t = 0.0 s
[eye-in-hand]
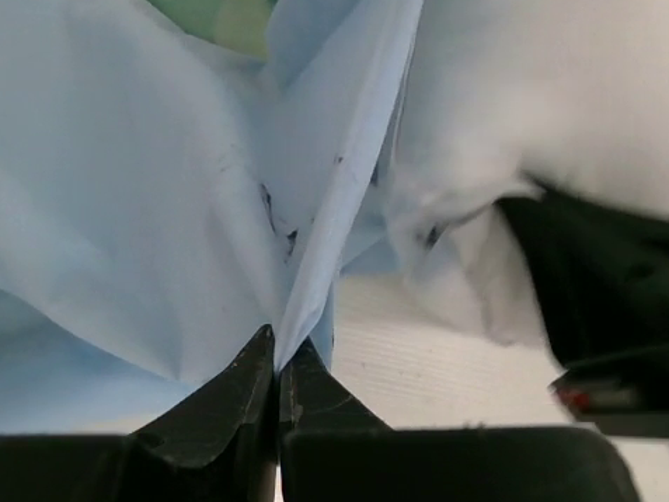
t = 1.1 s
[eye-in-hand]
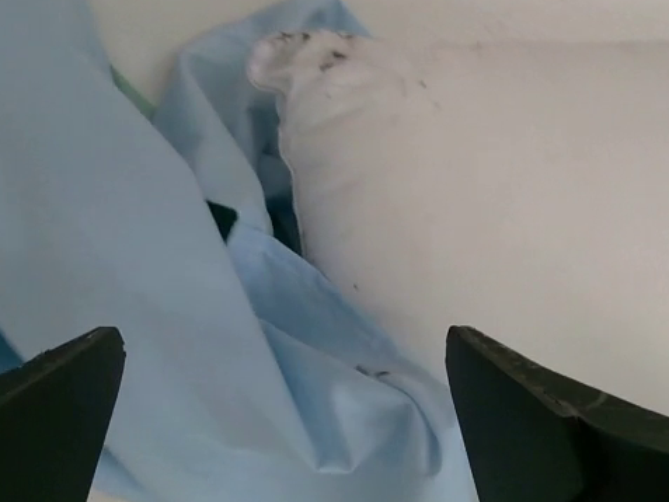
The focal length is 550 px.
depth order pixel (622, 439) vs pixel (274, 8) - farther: Pixel (274, 8)
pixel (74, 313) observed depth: 26.7cm
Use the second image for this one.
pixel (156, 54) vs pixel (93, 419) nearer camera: Pixel (93, 419)
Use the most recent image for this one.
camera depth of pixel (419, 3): 41.6cm
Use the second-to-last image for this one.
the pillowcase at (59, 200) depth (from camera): 33.6cm
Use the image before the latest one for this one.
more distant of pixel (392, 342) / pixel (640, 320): Pixel (392, 342)
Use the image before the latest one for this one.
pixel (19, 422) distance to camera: 31.3cm
